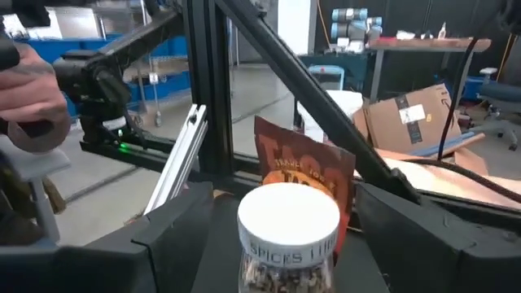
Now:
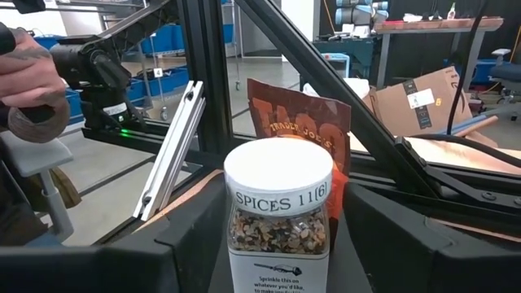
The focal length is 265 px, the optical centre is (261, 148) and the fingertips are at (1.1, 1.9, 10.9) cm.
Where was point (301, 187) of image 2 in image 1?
[311, 242]
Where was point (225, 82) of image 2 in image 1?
[228, 103]
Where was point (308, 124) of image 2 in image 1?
[312, 164]
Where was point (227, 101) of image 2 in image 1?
[229, 121]
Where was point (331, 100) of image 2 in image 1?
[337, 148]
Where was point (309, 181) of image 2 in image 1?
[319, 236]
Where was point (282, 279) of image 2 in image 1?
out of view
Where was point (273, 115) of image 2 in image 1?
[279, 152]
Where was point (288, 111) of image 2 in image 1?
[294, 151]
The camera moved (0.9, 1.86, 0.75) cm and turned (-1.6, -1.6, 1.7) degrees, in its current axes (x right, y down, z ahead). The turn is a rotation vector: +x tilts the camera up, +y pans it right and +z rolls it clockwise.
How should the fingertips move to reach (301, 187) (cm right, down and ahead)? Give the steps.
In image 1: (311, 242)
Lens distortion: small
Without the rotation = (311, 242) rotated by (1.6, 1.6, -1.7) degrees = (321, 233)
Shift in y = 233 - 187 = 46 px
Pixels from centre = 233 - 148 = 85 px
Depth = (focal length * move down - pixels from centre * move ahead) / shift = (265 * 1.86 - 85 * 0.75) / 46 = (492.9 - 63.75) / 46 = 429.15 / 46 = 9.3 cm
Right of the camera = (x - centre x) * depth / focal length = (301 - 261) * 9.3 / 265 = 1.4 cm
Down from the camera = (y - centre y) * depth / focal length = (187 - 148) * 9.3 / 265 = 1.4 cm
From the fingertips = (right, down, depth) - fingertips = (1.4, 1.4, 9.3) - (1.1, 1.9, 10.9) = (0.3, -0.5, -1.6) cm
Is that point where the fingertips would close? yes
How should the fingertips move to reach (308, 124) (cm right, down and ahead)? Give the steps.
In image 1: (312, 164)
Lens distortion: small
Without the rotation = (312, 164) rotated by (1.6, 1.6, -1.7) degrees = (320, 155)
Shift in y = 155 - 124 = 31 px
Pixels from centre = 155 - 148 = 7 px
Depth = (focal length * move down - pixels from centre * move ahead) / shift = (265 * 1.86 - 7 * 0.75) / 31 = (492.9 - 5.25) / 31 = 487.65 / 31 = 15.7 cm
Right of the camera = (x - centre x) * depth / focal length = (308 - 261) * 15.7 / 265 = 2.8 cm
Down from the camera = (y - centre y) * depth / focal length = (124 - 148) * 15.7 / 265 = -1.4 cm
From the fingertips = (right, down, depth) - fingertips = (2.8, -1.4, 15.7) - (1.1, 1.9, 10.9) = (1.7, -3.3, 4.8) cm
Is that point where the fingertips would close? no
